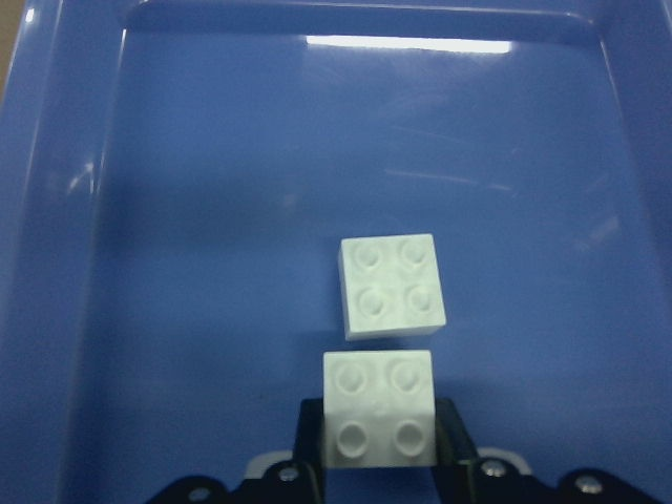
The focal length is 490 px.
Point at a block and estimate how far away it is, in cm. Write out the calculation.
Position in the image: (379, 393)
Edge pixels: (379, 352), (379, 466)
Size in the image = 466 - 352 = 114 px
Actual size: about 3.1 cm
Distance from the camera = focal length * actual size / size in the image = 490 * 3.1 / 114 = 13.3 cm
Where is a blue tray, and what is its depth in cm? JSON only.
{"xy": [194, 147], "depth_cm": 19.4}
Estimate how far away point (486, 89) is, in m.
0.214
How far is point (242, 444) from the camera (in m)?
0.160
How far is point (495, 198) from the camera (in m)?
0.197
